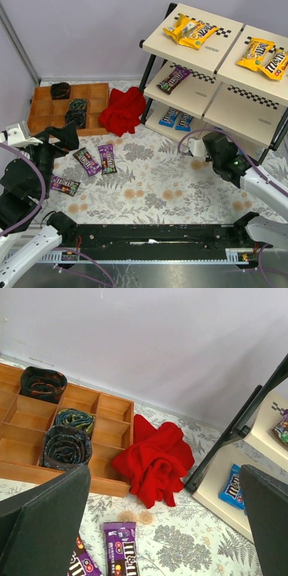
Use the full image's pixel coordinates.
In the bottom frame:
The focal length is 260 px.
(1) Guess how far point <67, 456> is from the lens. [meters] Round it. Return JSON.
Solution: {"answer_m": 0.52}
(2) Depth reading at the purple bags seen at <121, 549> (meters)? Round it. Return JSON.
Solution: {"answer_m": 0.45}
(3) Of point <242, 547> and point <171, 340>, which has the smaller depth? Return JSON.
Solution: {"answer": "point <242, 547>"}
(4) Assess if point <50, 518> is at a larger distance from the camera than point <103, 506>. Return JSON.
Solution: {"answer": false}
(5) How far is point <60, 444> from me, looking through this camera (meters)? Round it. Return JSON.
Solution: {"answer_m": 0.52}
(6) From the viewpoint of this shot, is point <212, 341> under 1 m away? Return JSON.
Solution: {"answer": true}
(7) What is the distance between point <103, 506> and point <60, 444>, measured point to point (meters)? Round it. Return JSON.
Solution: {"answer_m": 0.15}
